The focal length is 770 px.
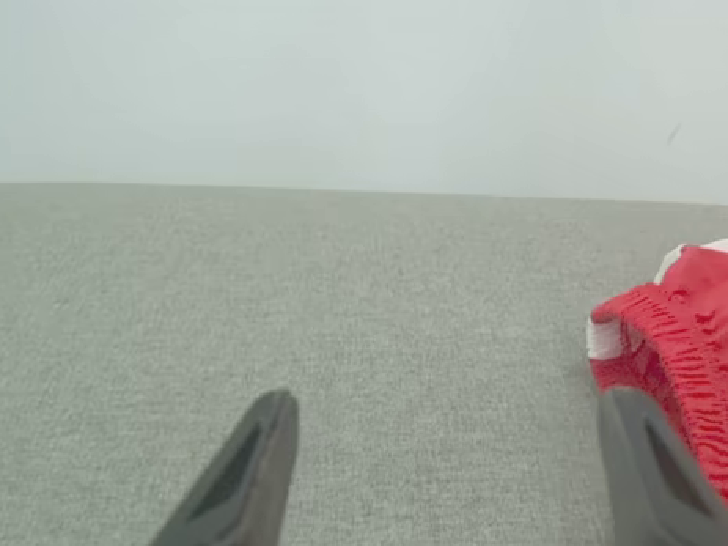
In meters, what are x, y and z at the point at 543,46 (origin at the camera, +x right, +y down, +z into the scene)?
(0.138, -0.172, 0.602)

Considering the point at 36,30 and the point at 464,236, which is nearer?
the point at 464,236

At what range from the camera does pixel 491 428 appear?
26.3 centimetres

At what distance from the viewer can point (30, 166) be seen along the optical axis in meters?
0.636

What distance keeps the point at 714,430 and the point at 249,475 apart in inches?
6.62

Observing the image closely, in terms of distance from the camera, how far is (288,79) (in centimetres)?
61.2

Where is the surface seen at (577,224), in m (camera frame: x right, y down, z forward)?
(0.121, -0.028, 0.430)

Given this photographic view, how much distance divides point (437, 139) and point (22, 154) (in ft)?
1.062

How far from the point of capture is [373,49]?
603mm

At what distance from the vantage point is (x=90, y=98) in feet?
2.022

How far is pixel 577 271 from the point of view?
36.7 centimetres

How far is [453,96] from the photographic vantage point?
61.8 centimetres

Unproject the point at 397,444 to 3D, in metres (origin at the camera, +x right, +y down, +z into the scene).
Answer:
(0.011, 0.059, 0.256)

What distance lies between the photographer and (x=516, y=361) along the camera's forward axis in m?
0.298

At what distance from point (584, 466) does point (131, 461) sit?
0.496ft

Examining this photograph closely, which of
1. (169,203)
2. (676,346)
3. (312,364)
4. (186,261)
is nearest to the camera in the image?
(676,346)

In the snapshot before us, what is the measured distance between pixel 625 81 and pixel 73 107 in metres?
0.426

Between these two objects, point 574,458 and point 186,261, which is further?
point 186,261

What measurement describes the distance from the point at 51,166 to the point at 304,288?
14.62 inches

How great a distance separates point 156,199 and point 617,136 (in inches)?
14.91

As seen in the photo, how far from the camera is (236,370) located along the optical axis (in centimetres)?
29.3

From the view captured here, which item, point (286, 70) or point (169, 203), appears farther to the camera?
point (286, 70)

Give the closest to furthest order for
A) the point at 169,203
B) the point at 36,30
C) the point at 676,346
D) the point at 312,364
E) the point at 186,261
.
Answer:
the point at 676,346 < the point at 312,364 < the point at 186,261 < the point at 169,203 < the point at 36,30
